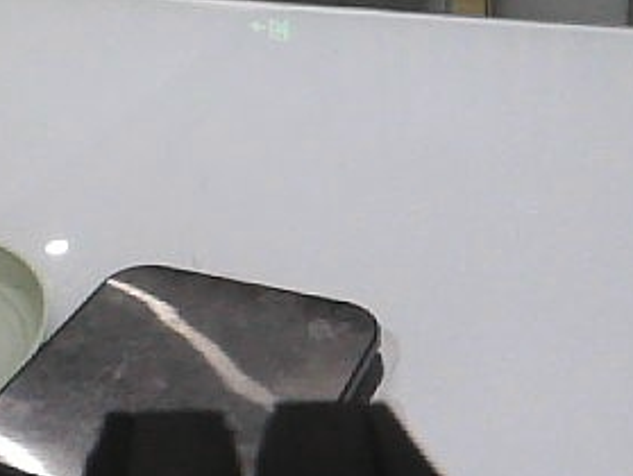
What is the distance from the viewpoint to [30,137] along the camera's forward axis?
75.3cm

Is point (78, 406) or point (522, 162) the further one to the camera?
point (522, 162)

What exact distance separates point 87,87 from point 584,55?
364mm

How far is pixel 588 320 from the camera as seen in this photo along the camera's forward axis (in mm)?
553

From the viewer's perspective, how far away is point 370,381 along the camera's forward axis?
1.547 ft

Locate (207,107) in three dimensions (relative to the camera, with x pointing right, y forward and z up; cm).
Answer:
(-7.6, 77.9, 9.2)

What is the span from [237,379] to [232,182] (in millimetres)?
243

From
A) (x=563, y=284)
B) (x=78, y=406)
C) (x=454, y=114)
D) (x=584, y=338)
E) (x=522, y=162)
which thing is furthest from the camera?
(x=454, y=114)

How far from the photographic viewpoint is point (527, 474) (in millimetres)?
466

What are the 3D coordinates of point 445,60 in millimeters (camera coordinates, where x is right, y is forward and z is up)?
(95, 829, 131)

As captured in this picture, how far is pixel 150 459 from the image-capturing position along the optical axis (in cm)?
10.1

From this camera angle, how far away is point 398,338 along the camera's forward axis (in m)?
0.544

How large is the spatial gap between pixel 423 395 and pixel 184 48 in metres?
0.455

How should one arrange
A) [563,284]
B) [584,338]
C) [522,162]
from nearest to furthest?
[584,338] → [563,284] → [522,162]

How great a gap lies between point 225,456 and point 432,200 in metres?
0.560

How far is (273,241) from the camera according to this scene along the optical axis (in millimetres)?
623

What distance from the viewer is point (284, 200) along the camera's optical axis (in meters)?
0.662

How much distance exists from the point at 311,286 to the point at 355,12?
1.323ft

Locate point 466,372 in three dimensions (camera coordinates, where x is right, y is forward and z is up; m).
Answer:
(0.068, 0.521, -0.061)

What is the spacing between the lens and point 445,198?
657mm

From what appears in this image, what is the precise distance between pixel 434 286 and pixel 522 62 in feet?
0.970

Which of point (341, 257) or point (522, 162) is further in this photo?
point (522, 162)

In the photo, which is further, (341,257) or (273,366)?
(341,257)
